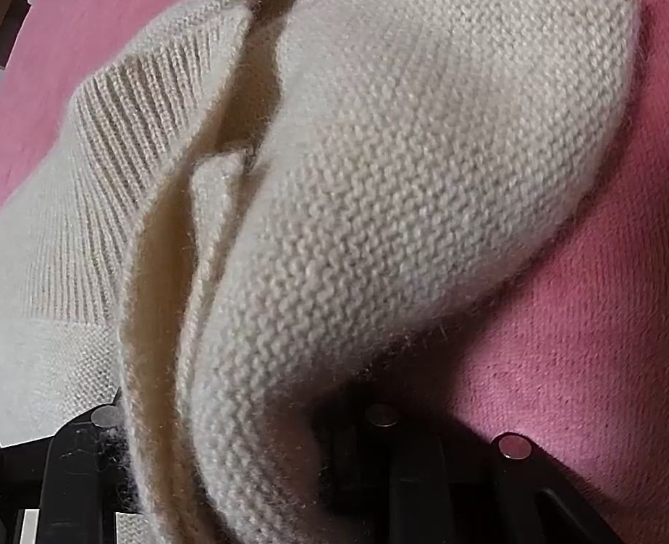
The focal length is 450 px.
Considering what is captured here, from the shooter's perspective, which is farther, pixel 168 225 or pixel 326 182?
pixel 168 225

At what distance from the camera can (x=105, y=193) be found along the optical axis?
12.4 cm

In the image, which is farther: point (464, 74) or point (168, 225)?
point (168, 225)

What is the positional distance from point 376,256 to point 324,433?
0.04 m

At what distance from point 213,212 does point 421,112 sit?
0.166ft

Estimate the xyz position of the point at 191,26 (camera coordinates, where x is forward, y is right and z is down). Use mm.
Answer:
(113, -40, -73)

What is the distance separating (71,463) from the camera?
2.57 inches

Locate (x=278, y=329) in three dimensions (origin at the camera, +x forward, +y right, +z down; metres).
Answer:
(0.075, -0.009, 0.010)

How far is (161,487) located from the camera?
7.5 cm

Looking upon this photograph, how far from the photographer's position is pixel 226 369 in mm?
76

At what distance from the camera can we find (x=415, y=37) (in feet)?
0.26

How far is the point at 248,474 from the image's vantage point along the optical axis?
0.07 m

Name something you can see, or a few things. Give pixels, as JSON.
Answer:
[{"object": "ribbed band", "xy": [129, 102]}]

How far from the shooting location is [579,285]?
0.248 feet

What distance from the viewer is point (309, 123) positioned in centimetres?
8.0

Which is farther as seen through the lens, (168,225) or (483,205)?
(168,225)

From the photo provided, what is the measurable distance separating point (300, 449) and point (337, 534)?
0.065ft

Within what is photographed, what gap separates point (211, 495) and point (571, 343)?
0.236 ft
